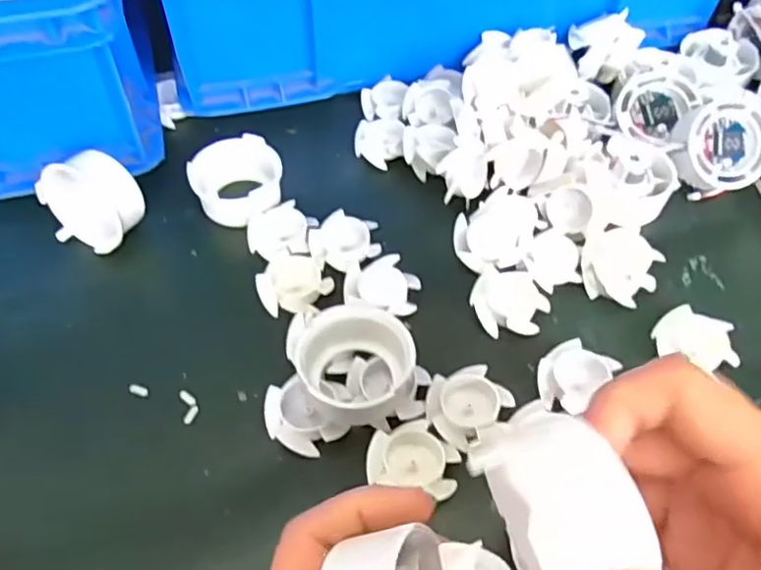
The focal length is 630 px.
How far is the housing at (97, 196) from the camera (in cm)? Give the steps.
Edge pixels: (72, 156), (116, 249)
Physical size ≈ 5.9 cm
Size in pixels = √((116 − 72)² + (249 − 156)²) = 103 px
Distance from the camera = focal length × physical size ÷ size in pixels = 630 × 5.9 ÷ 103 = 36.1 cm
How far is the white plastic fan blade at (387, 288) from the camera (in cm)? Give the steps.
Edge pixels: (343, 285), (421, 285)
Physical size ≈ 4.3 cm
Size in pixels = 421 − 343 = 78 px
Distance from the camera = focal length × physical size ÷ size in pixels = 630 × 4.3 ÷ 78 = 34.7 cm
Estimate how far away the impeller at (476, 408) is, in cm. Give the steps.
Edge pixels: (428, 420), (486, 366)
Physical size ≈ 3.9 cm
Size in pixels = √((486 − 428)² + (420 − 366)²) = 79 px
Distance from the camera = focal length × physical size ÷ size in pixels = 630 × 3.9 ÷ 79 = 31.1 cm
